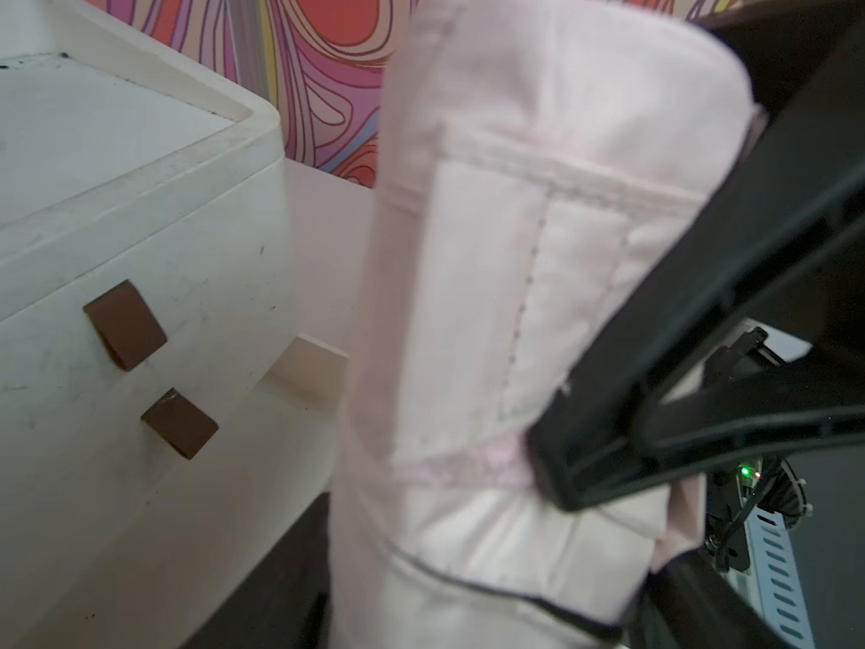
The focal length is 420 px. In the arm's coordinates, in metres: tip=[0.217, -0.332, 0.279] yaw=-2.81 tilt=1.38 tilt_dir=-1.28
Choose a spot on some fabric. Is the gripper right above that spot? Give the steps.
Fabric: pixel (570, 112)
Where the gripper would land: (479, 517)
Gap right in the picture ~ -0.004 m
Gap up in the picture ~ 0.006 m
Picture right, in the arm's axes = (cos(yaw), sin(yaw)) = (cos(-2.81), sin(-2.81)) = (-0.946, -0.326)
Picture up, in the arm's axes = (-sin(yaw), cos(yaw)) = (0.326, -0.946)
Move = gap right * picture right + gap up * picture up = -0.004 * (-0.946, -0.326) + 0.006 * (0.326, -0.946) = (0.006, -0.004) m
Goal = tip + move = (0.217, -0.332) + (0.006, -0.004) = (0.223, -0.336) m
Length of the move = sqrt(0.006**2 + (-0.004)**2) = 0.007 m
Lined up (within 0.02 m)? 0.007 < 0.02, so yes
